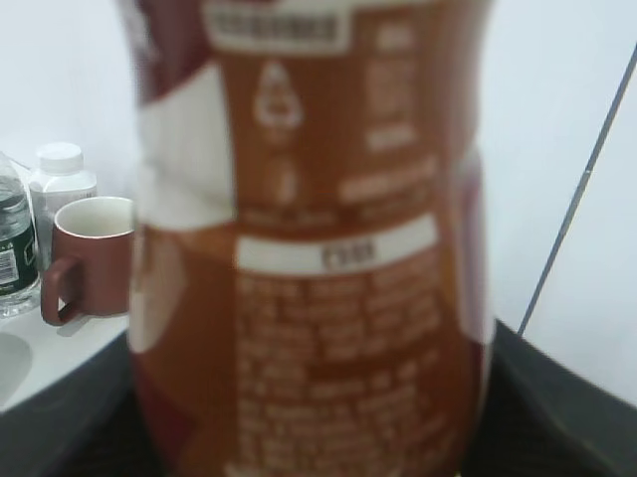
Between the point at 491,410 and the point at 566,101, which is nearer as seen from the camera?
the point at 491,410

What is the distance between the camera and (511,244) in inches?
18.42

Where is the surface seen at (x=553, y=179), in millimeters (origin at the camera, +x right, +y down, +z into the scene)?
(206, -36, 434)

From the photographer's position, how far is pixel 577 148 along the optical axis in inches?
16.40

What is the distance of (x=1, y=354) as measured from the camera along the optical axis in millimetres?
368

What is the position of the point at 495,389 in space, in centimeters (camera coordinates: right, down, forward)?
(2.9, 2.8, 8.3)

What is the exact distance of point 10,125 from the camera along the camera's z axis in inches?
24.97

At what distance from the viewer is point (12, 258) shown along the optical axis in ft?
1.30

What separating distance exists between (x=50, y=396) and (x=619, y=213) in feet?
1.49

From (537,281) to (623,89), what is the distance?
0.18 metres

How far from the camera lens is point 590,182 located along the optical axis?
0.42 m

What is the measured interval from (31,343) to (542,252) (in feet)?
1.46

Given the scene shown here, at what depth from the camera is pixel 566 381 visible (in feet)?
0.26

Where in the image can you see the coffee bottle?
(310,249)

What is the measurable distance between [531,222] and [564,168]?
2.23 inches

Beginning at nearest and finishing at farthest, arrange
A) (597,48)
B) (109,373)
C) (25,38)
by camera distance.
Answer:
(109,373)
(597,48)
(25,38)

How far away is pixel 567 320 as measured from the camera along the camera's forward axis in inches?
18.64

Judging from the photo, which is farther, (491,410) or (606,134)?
(606,134)
